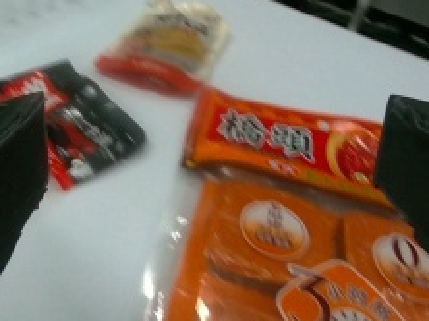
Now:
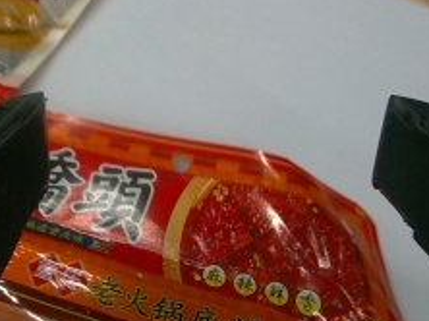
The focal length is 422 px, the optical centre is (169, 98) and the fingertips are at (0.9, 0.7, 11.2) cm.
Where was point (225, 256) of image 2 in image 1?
[363, 170]
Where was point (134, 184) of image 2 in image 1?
[298, 134]
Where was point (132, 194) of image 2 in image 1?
[299, 138]
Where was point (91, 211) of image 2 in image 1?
[279, 145]
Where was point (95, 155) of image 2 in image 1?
[269, 119]
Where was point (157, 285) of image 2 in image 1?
[334, 178]
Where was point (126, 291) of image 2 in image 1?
[319, 179]
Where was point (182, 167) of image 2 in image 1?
[324, 127]
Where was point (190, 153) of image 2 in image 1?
[327, 120]
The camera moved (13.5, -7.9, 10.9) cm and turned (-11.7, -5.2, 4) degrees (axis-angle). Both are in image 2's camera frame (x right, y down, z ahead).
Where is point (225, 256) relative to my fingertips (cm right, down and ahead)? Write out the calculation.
Same point in image 1: (363, 170)
Lens distortion: small
Corrected for the turn = (363, 170) rotated by (11.7, 5.2, -4) degrees = (411, 69)
Parallax in y = 69 - 256 = -187 px
Pixels from centre = 69 - 98 = -29 px
Depth = (focal length * move down - pixels from centre * move ahead) / parallax = (422 * (-7.9) - (-29) * 10.9) / (-187) = (-3333.8 - (-316.1)) / (-187) = -3017.7 / (-187) = 16.1 cm
Right of the camera = (x - centre x) * depth / focal length = (225 - 169) * 16.1 / 422 = 2.1 cm
Down from the camera = (y - centre y) * depth / focal length = (256 - 98) * 16.1 / 422 = 6.0 cm
From the fingertips = (right, down, depth) - fingertips = (2.1, 6.0, 16.1) - (0.9, 0.7, 11.2) = (1.2, 5.3, 4.9) cm
Between the fingers? no
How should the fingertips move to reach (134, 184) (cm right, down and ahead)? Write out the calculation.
Same point in image 1: (298, 134)
Lens distortion: small
Corrected for the turn = (298, 134) rotated by (11.7, 5.2, -4) degrees = (341, 36)
Parallax in x = 341 - 134 = 207 px
Pixels from centre = 341 - 169 = 172 px
Depth = (focal length * move right - pixels from centre * move ahead) / parallax = (422 * 13.5 - 172 * 10.9) / 207 = (5697 - 1874.8) / 207 = 3822.2 / 207 = 18.5 cm
Right of the camera = (x - centre x) * depth / focal length = (134 - 169) * 18.5 / 422 = -1.5 cm
Down from the camera = (y - centre y) * depth / focal length = (184 - 98) * 18.5 / 422 = 3.8 cm
From the fingertips = (right, down, depth) - fingertips = (-1.5, 3.8, 18.5) - (0.9, 0.7, 11.2) = (-2.4, 3.1, 7.3) cm
Between the fingers? no
